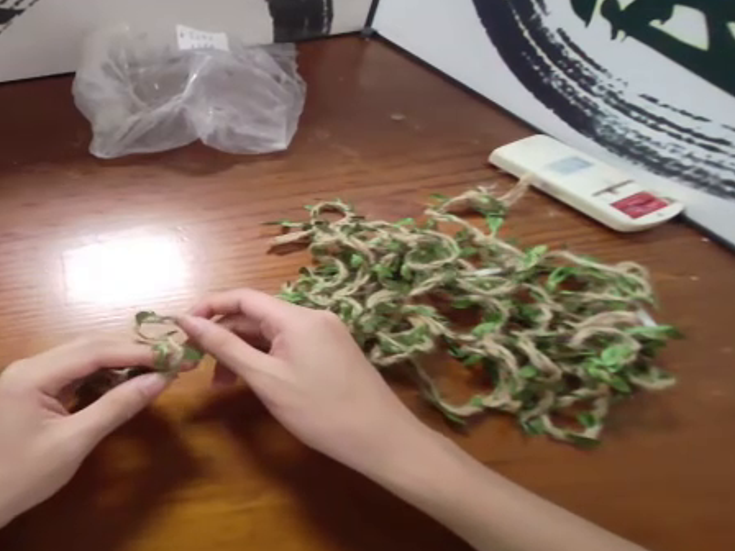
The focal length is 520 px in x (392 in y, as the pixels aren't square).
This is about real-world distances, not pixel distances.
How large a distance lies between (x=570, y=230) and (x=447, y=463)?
0.294m

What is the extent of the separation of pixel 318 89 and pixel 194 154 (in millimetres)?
194

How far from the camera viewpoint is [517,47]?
523mm

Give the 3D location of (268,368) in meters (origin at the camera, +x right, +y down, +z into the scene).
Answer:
(-0.045, 0.058, 0.256)

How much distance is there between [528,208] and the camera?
0.491m

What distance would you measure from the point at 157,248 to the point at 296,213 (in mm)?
121

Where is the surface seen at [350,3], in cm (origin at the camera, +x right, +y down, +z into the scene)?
(-0.8, -41.8, 59.9)

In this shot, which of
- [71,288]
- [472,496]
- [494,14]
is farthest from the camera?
[494,14]

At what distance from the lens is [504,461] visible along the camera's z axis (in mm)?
358

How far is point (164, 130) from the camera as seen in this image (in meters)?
0.425

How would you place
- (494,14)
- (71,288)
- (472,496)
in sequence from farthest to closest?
(494,14) → (71,288) → (472,496)

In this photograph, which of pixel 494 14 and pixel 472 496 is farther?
pixel 494 14

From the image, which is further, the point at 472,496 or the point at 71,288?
the point at 71,288

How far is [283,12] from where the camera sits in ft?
1.877

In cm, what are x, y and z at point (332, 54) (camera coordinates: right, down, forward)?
(-3.0, -34.9, 62.0)

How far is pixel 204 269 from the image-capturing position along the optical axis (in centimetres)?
37.4

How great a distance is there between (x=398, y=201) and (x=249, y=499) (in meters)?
0.300

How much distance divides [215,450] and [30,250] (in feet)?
0.743

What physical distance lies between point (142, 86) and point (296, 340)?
1.211ft

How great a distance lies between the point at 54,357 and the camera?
0.733 feet

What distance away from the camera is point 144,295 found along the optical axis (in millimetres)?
346

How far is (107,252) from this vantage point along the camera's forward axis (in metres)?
0.361

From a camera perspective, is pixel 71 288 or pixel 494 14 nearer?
pixel 71 288
